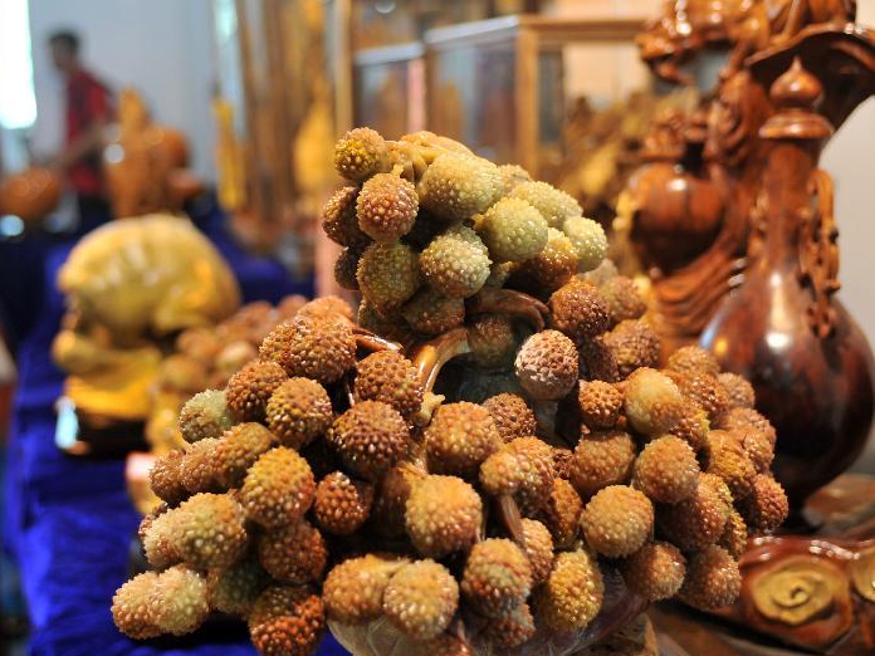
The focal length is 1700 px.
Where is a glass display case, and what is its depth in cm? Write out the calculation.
Pixel: (529, 82)
Edges: (429, 99), (640, 64)
Span in the image = √((640 - 429)² + (99 - 64)²) = 214 px
Actual span ≈ 36.1 cm
Distance from the camera = focal length · actual span / span in the image = 1700 · 36.1 / 214 = 286.8 cm
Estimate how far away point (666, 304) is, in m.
2.406
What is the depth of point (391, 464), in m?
1.774
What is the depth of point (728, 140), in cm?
232.2
